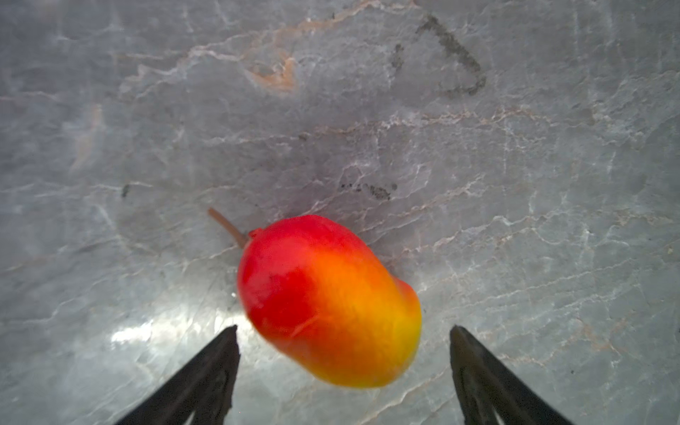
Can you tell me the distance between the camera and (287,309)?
0.078 m

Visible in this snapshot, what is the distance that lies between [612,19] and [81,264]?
274 mm

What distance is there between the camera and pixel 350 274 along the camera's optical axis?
3.33 inches

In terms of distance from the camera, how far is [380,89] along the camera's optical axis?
10.9 cm

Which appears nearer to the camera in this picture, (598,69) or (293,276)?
(293,276)

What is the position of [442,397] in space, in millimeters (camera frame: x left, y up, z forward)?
(-60, -108, 143)

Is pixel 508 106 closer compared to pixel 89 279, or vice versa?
pixel 89 279

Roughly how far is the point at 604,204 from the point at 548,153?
5.3 cm

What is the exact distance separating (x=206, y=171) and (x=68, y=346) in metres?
0.093

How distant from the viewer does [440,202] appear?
0.402 feet

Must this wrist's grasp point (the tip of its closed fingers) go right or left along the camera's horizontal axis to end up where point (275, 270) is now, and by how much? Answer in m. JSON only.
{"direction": "left", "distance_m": 0.021}

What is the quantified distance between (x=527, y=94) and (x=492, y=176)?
1.65 inches

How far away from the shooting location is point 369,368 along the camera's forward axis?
8.6 centimetres

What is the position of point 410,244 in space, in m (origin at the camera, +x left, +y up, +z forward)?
(-0.035, -0.019, 0.123)

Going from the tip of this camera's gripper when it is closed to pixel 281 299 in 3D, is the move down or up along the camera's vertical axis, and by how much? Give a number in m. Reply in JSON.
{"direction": "up", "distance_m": 0.022}

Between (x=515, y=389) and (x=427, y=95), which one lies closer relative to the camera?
(x=515, y=389)

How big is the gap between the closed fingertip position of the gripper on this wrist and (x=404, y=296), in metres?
0.031

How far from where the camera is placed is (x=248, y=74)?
9.8 centimetres

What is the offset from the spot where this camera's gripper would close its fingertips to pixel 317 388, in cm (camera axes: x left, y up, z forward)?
(1.2, -4.2, 3.3)

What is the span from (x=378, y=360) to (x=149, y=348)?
4.09 inches

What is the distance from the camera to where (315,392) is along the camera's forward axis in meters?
0.128

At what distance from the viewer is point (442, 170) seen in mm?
120

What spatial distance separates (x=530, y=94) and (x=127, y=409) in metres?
0.244

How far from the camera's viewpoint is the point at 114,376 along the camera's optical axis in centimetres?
10.9

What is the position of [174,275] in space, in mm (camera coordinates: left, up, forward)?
(74, -29, 106)

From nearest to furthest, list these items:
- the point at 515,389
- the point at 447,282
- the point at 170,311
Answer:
the point at 515,389, the point at 170,311, the point at 447,282

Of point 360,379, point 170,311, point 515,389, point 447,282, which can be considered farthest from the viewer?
point 447,282
